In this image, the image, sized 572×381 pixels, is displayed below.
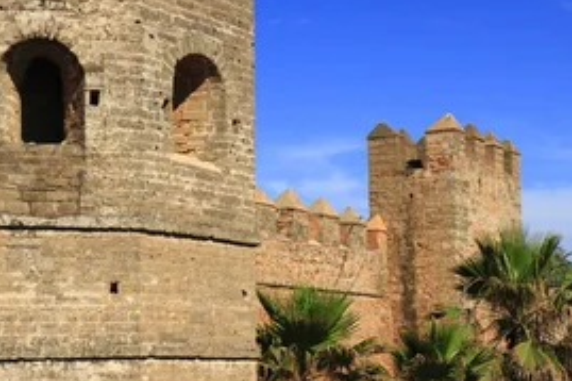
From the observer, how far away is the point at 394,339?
1974cm

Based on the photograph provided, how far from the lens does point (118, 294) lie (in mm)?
10647

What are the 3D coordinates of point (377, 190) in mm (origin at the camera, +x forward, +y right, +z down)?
(20257, 1487, 0)

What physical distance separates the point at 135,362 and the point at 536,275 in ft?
24.9

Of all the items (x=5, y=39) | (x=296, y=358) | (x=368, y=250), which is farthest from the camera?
(x=368, y=250)

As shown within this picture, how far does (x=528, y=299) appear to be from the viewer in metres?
16.5

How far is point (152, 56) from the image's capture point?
11.0 metres

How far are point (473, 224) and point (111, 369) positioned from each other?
34.9 ft

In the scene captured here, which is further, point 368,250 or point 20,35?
point 368,250

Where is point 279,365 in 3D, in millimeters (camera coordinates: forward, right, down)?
(13620, -69, 1905)

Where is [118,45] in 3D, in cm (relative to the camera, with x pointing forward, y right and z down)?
(1083, -142, -123)

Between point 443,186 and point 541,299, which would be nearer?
point 541,299

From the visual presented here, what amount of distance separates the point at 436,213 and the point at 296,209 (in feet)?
9.95

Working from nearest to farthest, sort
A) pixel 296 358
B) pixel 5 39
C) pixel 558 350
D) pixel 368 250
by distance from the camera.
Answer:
pixel 5 39
pixel 296 358
pixel 558 350
pixel 368 250

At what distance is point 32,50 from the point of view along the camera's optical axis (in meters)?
11.1

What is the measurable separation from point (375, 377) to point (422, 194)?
19.2 feet

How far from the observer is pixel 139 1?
10.9 meters

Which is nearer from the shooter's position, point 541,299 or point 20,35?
point 20,35

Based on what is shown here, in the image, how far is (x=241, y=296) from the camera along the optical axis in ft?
38.6

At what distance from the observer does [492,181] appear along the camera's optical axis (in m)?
21.0

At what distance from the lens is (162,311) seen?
10.9 metres

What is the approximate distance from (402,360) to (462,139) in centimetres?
535

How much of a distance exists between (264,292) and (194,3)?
194 inches
